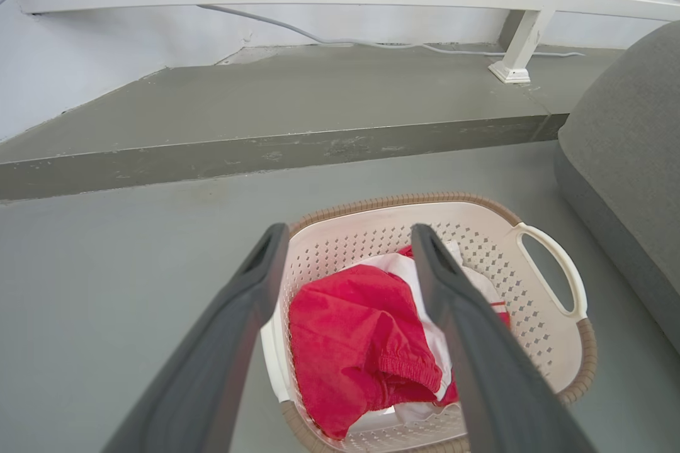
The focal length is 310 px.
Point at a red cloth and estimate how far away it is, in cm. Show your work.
Position in the image: (363, 360)
Opposite edges: (330, 275), (380, 409)
Size in the image = √((380 − 330)² + (409 − 275)²) = 143 px
Physical size ≈ 14.2 cm
Depth = focal length × physical size / size in the image = 310 × 14.2 / 143 = 30.8 cm
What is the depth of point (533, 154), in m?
0.623
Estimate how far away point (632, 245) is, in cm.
38.9
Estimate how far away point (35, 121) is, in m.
0.450
